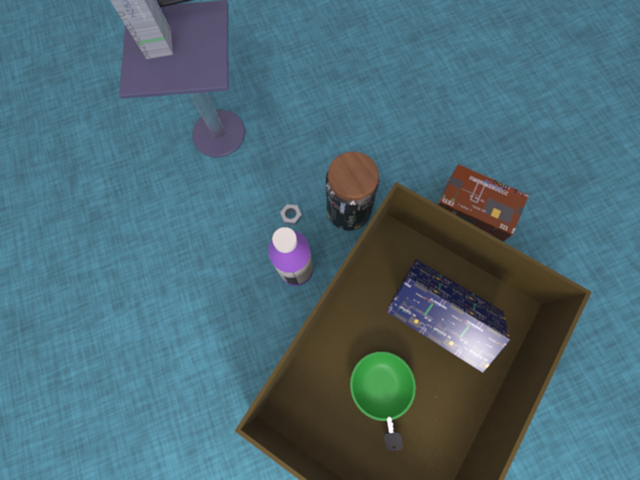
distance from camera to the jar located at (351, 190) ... 0.548 m
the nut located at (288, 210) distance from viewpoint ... 0.688 m
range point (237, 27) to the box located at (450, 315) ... 0.704 m
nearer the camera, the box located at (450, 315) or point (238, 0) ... The box located at (450, 315)
